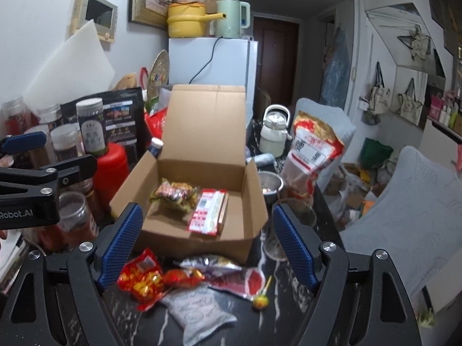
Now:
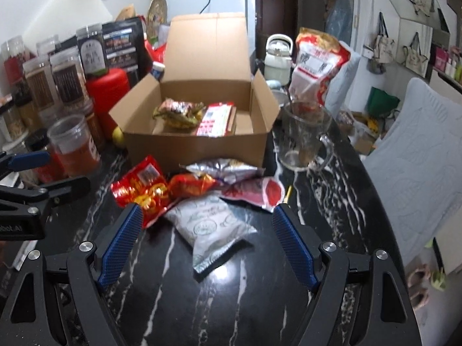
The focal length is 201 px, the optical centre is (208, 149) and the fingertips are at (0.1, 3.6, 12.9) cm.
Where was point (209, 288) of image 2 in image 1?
out of view
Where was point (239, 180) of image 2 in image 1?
[225, 274]
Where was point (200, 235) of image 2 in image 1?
[190, 323]
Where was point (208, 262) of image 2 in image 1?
[195, 341]
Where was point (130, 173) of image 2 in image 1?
[130, 263]
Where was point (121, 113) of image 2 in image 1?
[120, 201]
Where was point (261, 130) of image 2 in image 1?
[249, 233]
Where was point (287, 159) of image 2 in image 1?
[271, 249]
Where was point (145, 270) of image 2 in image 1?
[143, 340]
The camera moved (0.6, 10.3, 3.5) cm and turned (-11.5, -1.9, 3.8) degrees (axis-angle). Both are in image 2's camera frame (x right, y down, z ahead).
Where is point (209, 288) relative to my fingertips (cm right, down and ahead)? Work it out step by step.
Same point in image 1: out of view, so can't triangulate
Estimated depth ≈ 19.6 cm
Right of the camera ≈ 0.2 cm
Down from the camera ≈ 16.3 cm
Offset = (right, down, depth) - fingertips = (0.2, 16.3, 19.6) - (0.1, 3.6, 12.9) = (0.1, 12.7, 6.7) cm
Between the fingers? no
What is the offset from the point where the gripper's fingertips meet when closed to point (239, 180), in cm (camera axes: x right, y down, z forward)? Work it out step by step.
Same point in image 1: (225, 274)
Lens distortion: too large to triangulate
Estimated depth ≈ 30.2 cm
Right of the camera = (x - centre x) * depth / focal length = (239 - 208) * 30.2 / 201 = 4.7 cm
Down from the camera = (y - centre y) * depth / focal length = (180 - 149) * 30.2 / 201 = 4.7 cm
Offset = (right, down, depth) - fingertips = (4.7, 4.7, 30.2) - (0.1, 3.6, 12.9) = (4.6, 1.1, 17.3) cm
Between the fingers? no
